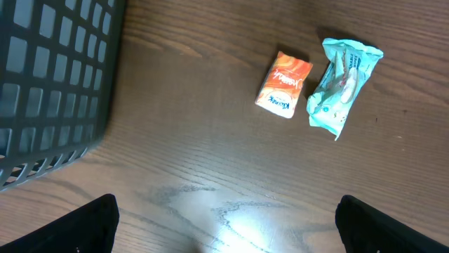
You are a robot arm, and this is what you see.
Drawing a vertical divider line midway between the teal wrapper packet at 353,57 and the little orange packet at 278,97, which side of it is the teal wrapper packet at 353,57 on, right or left? right
In normalised coordinates running from -1 at the left edge to +1 at the right edge, is the teal wrapper packet at 353,57's horizontal coordinate negative or positive? positive
If the photo were rotated 90 degrees clockwise, which would be further right: the little orange packet at 278,97 or the teal wrapper packet at 353,57? the teal wrapper packet
